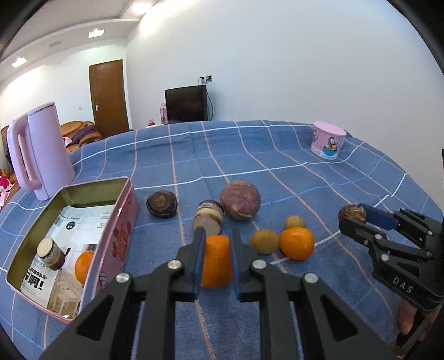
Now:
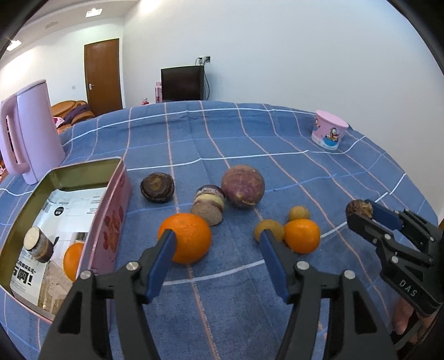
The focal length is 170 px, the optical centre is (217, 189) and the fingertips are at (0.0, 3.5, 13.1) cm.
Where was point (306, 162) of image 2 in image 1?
[305, 173]
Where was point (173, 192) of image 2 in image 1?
[177, 208]
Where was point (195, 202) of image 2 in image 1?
[195, 215]
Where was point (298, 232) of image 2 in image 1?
[292, 240]
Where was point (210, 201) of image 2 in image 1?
[208, 214]
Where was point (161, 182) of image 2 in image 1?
[165, 199]
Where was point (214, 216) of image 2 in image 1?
[212, 228]
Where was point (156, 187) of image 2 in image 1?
[161, 204]
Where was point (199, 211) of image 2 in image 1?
[199, 224]
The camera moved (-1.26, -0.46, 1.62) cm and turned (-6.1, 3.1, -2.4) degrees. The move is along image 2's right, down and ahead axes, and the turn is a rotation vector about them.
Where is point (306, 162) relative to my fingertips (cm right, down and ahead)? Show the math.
Match in image 1: (305, 173)
Lens distortion: too large to triangulate
Estimated depth ~ 29.6 cm
Right of the camera ~ 17.5 cm
Down from the camera ~ -5.3 cm
From the fingertips = (right, down, depth) - fingertips = (17.5, -5.3, 29.6) - (0.0, 3.5, 13.1) = (17.5, -8.8, 16.5) cm
Between the fingers? no
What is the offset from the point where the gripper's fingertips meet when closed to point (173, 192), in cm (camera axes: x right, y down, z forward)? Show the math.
Match in image 1: (177, 208)
Lens distortion: small
Without the rotation = (177, 208) rotated by (6.1, -3.1, 2.4) degrees = (167, 188)
Parallax in x = 167 - 173 = -6 px, too small to triangulate
Estimated depth ~ 20.1 cm
Right of the camera = (x - centre x) * depth / focal length = (173 - 217) * 20.1 / 170 = -5.2 cm
Down from the camera = (y - centre y) * depth / focal length = (192 - 189) * 20.1 / 170 = 0.4 cm
From the fingertips = (right, down, depth) - fingertips = (-5.2, 0.4, 20.1) - (0.0, 3.5, 13.1) = (-5.2, -3.1, 7.0) cm
Between the fingers? no
